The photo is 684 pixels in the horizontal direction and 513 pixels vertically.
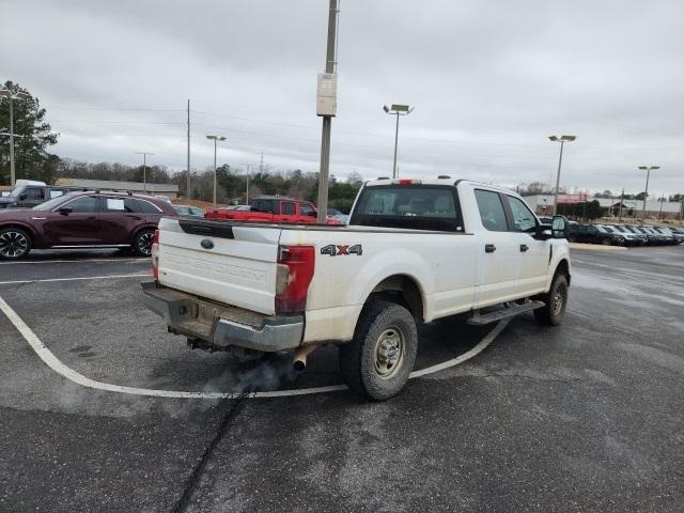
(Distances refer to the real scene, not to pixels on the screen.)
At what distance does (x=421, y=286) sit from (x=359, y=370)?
992 mm

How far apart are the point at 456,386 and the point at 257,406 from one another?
6.16ft

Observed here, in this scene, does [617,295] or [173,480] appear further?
[617,295]

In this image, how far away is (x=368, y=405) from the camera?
3.94 m

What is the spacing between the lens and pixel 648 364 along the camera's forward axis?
5410mm

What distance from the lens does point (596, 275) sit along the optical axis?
14.5 metres

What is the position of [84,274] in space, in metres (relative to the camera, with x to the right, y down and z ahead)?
(-5.11, 0.35, 9.42)

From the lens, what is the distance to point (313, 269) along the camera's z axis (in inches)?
129

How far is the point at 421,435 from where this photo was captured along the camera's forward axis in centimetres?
349

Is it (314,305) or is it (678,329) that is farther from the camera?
(678,329)

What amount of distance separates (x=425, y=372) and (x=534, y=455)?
1.63 metres

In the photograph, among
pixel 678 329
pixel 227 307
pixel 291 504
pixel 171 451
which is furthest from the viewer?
pixel 678 329

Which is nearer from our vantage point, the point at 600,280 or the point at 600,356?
the point at 600,356

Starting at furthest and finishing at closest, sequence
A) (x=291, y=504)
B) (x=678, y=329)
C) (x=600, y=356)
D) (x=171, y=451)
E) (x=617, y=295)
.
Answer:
(x=617, y=295), (x=678, y=329), (x=600, y=356), (x=171, y=451), (x=291, y=504)

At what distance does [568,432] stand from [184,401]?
303cm

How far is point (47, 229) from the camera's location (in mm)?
10867

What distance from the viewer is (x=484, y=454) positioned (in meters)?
3.26

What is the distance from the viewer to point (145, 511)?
2529 millimetres

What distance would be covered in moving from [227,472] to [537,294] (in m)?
4.96

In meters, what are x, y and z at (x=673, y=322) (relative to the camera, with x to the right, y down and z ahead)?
(5.57, 1.10, 7.96)

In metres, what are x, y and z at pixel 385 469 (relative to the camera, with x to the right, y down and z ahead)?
(0.28, 1.36, 3.02)

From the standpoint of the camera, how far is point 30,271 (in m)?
9.29

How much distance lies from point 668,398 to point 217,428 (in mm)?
4083
